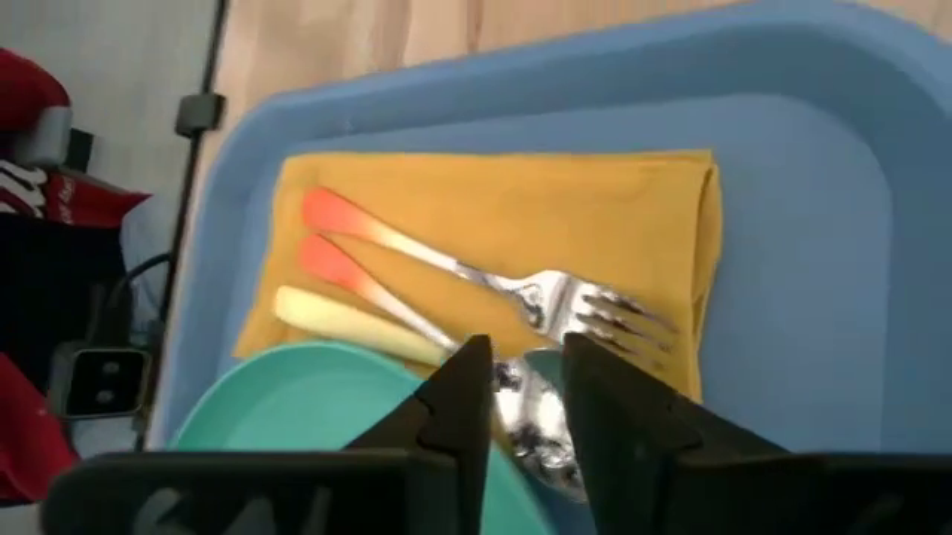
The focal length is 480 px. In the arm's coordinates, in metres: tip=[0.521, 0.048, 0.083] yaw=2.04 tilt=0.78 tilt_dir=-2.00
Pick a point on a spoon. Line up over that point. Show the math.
Spoon: at (530, 410)
Spot straight below the gripper: (612, 360)
Gap right in the picture ≈ -0.023 m
Gap up in the picture ≈ -0.017 m
Picture right, in the arm's axes = (cos(yaw), sin(yaw)) = (cos(2.04), sin(2.04)) = (-0.452, 0.892)
Picture up, in the arm's axes = (-sin(yaw), cos(yaw)) = (-0.892, -0.452)
Move = gap right · picture right + gap up · picture up = -0.023 · (-0.452, 0.892) + (-0.017) · (-0.892, -0.452) = (0.026, -0.013) m
Target = tip + move = (0.521, 0.048) + (0.026, -0.013) = (0.547, 0.035) m
Distance to move = √(0.026² + (-0.013)²) = 0.029 m
Lined up before moving (within 0.02 m)? 0.029 ≥ 0.02, so no
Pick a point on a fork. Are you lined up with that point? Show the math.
Fork: at (551, 290)
Spot straight below the gripper: (612, 360)
Gap right in the picture ≈ -0.019 m
Gap up in the picture ≈ 0.025 m
Picture right, in the arm's axes = (cos(yaw), sin(yaw)) = (cos(2.04), sin(2.04)) = (-0.452, 0.892)
Picture up, in the arm's axes = (-sin(yaw), cos(yaw)) = (-0.892, -0.452)
Move = gap right · picture right + gap up · picture up = -0.019 · (-0.452, 0.892) + 0.025 · (-0.892, -0.452) = (-0.014, -0.028) m
Target = tip + move = (0.521, 0.048) + (-0.014, -0.028) = (0.507, 0.020) m
Distance to move = √((-0.014)² + (-0.028)²) = 0.031 m
Lined up (within 0.02 m)? 0.031 ≥ 0.02, so no
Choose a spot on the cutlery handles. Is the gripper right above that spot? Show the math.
Cutlery handles: at (329, 263)
Spot straight below the gripper: (612, 360)
Gap right in the picture ≈ -0.137 m
Gap up in the picture ≈ 0.049 m
Picture right, in the arm's axes = (cos(yaw), sin(yaw)) = (cos(2.04), sin(2.04)) = (-0.452, 0.892)
Picture up, in the arm's axes = (-sin(yaw), cos(yaw)) = (-0.892, -0.452)
Move = gap right · picture right + gap up · picture up = -0.137 · (-0.452, 0.892) + 0.049 · (-0.892, -0.452) = (0.018, -0.144) m
Target = tip + move = (0.521, 0.048) + (0.018, -0.144) = (0.539, -0.096) m
Distance to move = √(0.018² + (-0.144)²) = 0.145 m
Lined up (within 0.02 m)? 0.145 ≥ 0.02, so no
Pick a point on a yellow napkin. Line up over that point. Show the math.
Yellow napkin: at (446, 193)
Spot straight below the gripper: (612, 360)
Gap right in the picture ≈ -0.065 m
Gap up in the picture ≈ 0.072 m
Picture right, in the arm's axes = (cos(yaw), sin(yaw)) = (cos(2.04), sin(2.04)) = (-0.452, 0.892)
Picture up, in the arm's axes = (-sin(yaw), cos(yaw)) = (-0.892, -0.452)
Move = gap right · picture right + gap up · picture up = -0.065 · (-0.452, 0.892) + 0.072 · (-0.892, -0.452) = (-0.035, -0.091) m
Target = tip + move = (0.521, 0.048) + (-0.035, -0.091) = (0.486, -0.043) m
Distance to move = √((-0.035)² + (-0.091)²) = 0.097 m
Lined up before moving (within 0.02 m)? 0.097 ≥ 0.02, so no
